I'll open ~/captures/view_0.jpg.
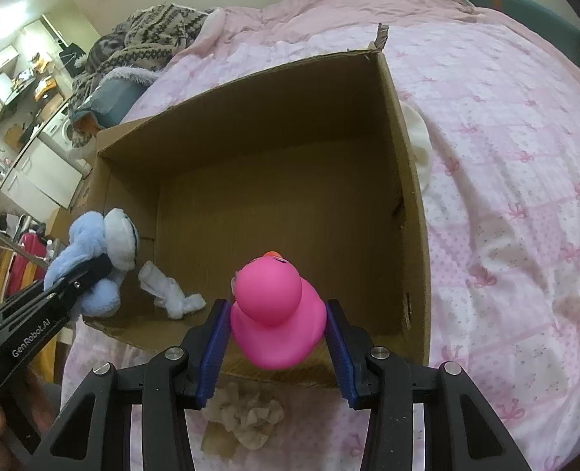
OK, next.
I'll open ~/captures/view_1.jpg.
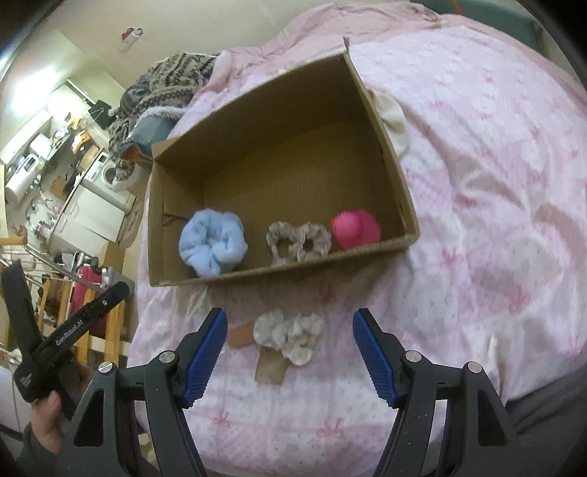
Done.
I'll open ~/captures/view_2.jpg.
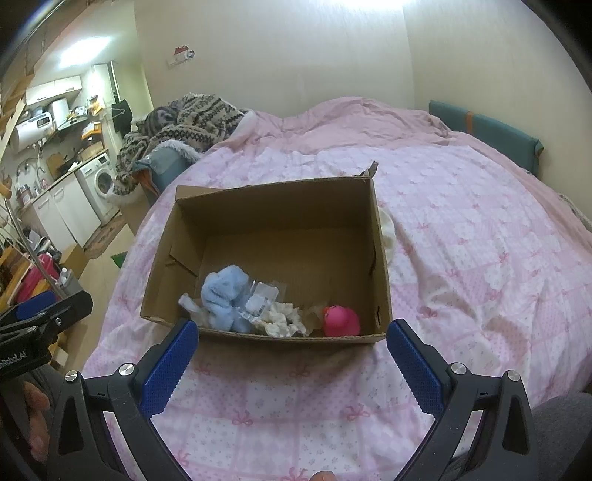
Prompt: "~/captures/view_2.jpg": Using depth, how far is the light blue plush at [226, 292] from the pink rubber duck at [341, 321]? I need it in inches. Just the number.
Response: 5.5

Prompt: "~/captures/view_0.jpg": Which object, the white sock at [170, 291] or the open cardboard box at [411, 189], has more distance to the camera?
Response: white sock

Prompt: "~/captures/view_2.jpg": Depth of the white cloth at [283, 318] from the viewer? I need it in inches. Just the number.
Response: 9.8

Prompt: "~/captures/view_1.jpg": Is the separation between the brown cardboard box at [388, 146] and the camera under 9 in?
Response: yes

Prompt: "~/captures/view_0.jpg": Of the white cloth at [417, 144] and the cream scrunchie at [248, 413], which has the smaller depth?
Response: cream scrunchie

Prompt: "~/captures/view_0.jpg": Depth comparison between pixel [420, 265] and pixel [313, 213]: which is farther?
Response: pixel [313, 213]

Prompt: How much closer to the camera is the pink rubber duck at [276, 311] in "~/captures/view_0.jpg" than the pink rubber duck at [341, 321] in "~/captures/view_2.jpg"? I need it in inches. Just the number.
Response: 6.3

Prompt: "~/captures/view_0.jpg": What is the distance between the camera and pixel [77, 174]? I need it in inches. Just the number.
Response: 77.1

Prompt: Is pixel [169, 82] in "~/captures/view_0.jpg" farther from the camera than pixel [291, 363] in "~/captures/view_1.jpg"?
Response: yes

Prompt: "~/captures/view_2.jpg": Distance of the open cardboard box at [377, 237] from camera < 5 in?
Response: no

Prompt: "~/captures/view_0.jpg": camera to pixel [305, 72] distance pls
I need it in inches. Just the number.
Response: 5.4

